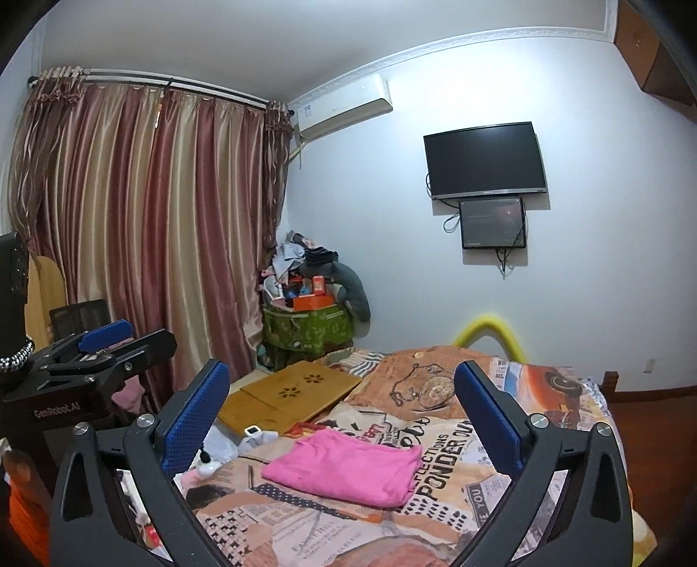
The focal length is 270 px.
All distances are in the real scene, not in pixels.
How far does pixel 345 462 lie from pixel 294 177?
232.5cm

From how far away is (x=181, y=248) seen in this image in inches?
60.18

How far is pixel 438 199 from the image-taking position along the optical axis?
4.978ft

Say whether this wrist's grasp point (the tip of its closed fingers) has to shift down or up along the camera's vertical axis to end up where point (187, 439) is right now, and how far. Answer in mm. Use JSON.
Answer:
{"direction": "down", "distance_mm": 20}

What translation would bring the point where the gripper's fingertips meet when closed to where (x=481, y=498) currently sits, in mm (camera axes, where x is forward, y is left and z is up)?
(165, -227, -296)

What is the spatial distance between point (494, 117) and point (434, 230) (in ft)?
2.83

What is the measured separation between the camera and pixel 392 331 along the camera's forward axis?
1.89 m

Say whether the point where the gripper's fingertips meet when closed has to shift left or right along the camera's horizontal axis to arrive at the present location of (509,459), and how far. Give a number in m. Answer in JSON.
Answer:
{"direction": "right", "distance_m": 0.060}

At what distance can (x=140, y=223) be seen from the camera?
1.36 m

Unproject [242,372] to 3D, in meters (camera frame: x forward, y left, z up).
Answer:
(1.786, 0.695, -0.579)

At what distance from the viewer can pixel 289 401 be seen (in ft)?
2.83

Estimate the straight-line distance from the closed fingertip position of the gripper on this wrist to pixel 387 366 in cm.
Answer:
88.3

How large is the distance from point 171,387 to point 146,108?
196.2 cm

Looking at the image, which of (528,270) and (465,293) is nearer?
(528,270)

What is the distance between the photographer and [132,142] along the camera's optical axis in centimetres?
119.0

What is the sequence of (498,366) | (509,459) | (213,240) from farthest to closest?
1. (213,240)
2. (498,366)
3. (509,459)

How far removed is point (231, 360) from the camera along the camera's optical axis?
1755 mm

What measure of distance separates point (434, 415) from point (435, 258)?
45.39 inches

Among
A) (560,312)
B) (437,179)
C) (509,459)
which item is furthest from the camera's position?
(437,179)

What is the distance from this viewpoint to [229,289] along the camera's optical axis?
71.13 inches

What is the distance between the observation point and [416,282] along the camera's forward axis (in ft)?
5.69

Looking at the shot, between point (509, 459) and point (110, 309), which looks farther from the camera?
point (110, 309)

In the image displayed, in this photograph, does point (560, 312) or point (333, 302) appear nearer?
point (560, 312)

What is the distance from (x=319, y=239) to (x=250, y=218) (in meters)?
0.59

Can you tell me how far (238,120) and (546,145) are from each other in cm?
230.0

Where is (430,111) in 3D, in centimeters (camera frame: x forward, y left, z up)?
(143.9, -60.2, 120.5)

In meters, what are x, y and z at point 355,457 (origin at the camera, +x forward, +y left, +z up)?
(0.442, -0.029, -0.313)
